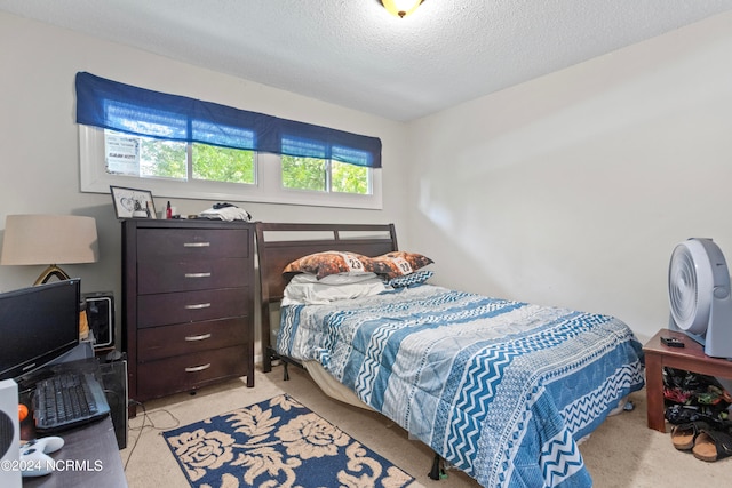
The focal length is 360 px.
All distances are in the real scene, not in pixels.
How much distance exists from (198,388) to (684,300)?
3017mm

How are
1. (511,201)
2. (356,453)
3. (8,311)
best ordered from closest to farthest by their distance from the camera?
(8,311), (356,453), (511,201)

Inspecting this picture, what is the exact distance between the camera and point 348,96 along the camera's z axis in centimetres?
341

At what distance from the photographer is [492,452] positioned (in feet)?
4.43

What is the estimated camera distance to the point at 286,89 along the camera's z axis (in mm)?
3262

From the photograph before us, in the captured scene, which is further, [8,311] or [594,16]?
[594,16]

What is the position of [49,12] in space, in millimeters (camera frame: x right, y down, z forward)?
(-1871, -1373, 2139)

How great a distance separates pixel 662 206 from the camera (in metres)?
2.44

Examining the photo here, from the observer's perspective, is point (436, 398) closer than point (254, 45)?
Yes

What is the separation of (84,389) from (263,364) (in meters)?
1.77

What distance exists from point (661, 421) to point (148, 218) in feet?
10.6

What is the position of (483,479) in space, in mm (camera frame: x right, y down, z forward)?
(438, 881, 1352)

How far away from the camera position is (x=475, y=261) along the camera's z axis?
354 cm

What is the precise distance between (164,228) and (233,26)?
4.39ft

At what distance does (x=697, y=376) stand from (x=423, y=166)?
9.34 ft

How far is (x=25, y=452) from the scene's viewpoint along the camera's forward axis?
0.83 m

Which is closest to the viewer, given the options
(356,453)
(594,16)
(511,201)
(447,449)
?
(447,449)

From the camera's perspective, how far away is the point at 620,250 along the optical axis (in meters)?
2.62

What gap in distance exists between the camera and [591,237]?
109 inches

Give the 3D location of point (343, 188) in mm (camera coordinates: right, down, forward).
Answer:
(-232, -583, 3764)

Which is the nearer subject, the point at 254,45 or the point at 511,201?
the point at 254,45

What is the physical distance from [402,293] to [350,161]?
4.90 ft

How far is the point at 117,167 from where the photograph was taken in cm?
250
